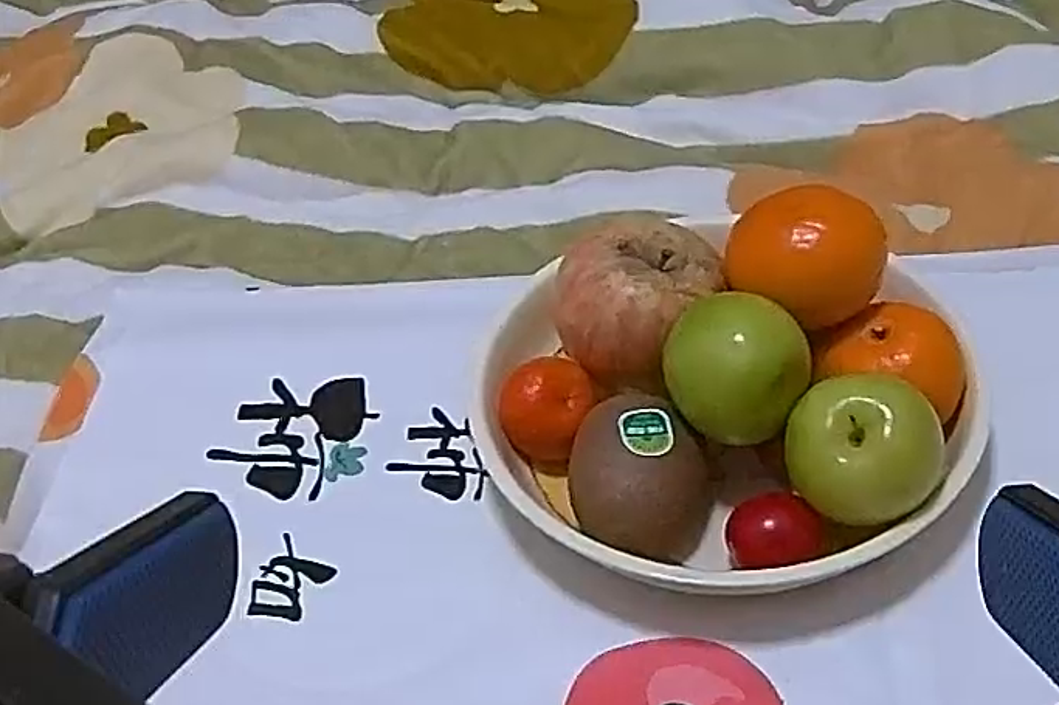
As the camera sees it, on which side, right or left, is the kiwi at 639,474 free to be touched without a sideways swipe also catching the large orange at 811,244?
left

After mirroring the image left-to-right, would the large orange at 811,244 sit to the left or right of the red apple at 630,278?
left

